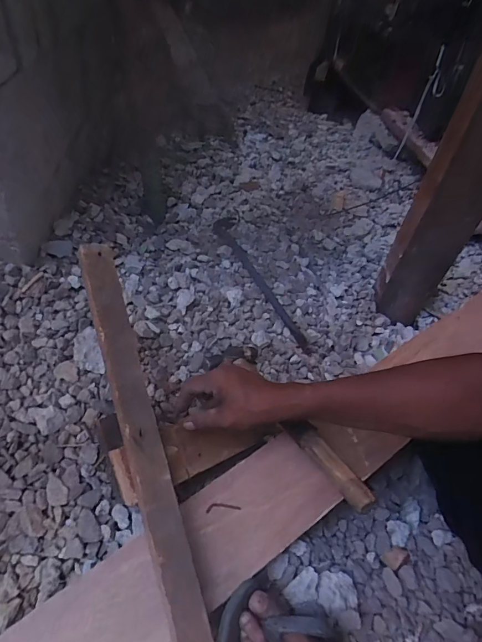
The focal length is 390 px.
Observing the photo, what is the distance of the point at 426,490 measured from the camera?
63.6 cm

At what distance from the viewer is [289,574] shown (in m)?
0.51

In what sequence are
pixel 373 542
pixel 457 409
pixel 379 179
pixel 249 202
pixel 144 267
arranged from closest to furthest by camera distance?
pixel 457 409
pixel 373 542
pixel 144 267
pixel 249 202
pixel 379 179

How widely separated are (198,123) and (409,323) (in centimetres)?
90.3

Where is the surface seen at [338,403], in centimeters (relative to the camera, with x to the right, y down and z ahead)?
(10.9, 9.2, 43.8)

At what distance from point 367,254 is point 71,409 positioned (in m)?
0.81

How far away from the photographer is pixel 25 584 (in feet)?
1.50

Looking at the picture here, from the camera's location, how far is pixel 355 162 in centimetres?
134.2

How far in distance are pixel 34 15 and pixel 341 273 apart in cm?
78.1

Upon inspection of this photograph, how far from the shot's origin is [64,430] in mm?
551

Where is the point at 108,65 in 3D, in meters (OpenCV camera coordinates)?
(-0.340, -0.655, 1.002)

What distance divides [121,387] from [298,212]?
82.9 cm

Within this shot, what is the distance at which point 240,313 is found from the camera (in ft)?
2.49

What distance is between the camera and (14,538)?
481 mm

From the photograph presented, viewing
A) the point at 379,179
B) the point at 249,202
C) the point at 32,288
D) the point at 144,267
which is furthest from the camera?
the point at 379,179

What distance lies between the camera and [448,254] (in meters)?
0.83

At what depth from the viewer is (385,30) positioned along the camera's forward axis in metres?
1.32

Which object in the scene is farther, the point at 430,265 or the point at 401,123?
the point at 401,123

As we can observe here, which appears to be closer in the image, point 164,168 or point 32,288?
point 32,288

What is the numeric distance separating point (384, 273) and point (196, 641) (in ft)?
2.51

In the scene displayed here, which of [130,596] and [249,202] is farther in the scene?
[249,202]

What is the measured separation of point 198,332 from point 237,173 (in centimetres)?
67.0

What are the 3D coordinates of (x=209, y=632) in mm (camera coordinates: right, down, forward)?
(-33, 327, 410)
